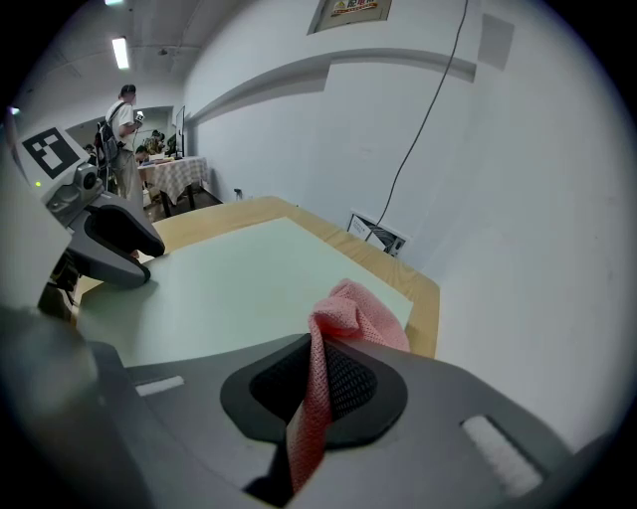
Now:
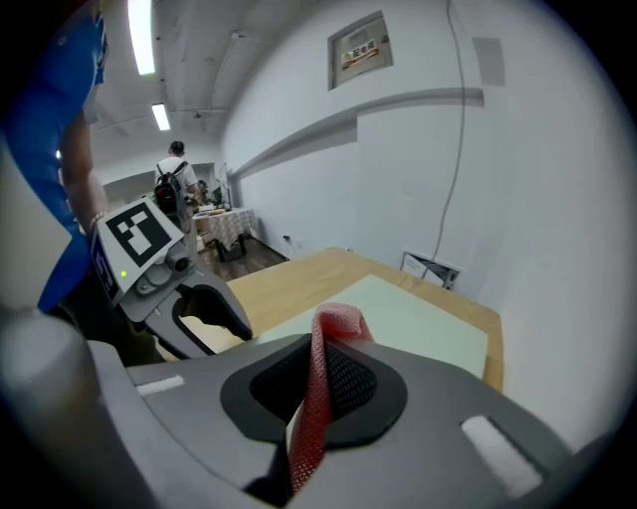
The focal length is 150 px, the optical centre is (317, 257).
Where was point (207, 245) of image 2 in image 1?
[154, 199]
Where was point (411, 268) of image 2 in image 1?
[356, 231]
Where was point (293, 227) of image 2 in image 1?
[245, 179]
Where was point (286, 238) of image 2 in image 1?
[237, 191]
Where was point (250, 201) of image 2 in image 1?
[204, 149]
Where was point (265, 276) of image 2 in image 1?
[181, 219]
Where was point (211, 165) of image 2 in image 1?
[170, 109]
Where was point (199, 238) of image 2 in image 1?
[146, 191]
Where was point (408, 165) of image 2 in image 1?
[371, 122]
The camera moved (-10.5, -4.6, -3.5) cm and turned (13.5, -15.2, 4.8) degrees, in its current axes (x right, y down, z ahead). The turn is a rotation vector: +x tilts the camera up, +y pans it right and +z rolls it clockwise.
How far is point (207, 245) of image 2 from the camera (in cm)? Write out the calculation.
Match in image 1: (154, 199)
Lens distortion: too large to triangulate
Depth ≈ 258.9 cm
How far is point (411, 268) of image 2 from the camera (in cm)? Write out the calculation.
Match in image 1: (356, 231)
Lens distortion: too large to triangulate
Depth ≈ 70.3 cm
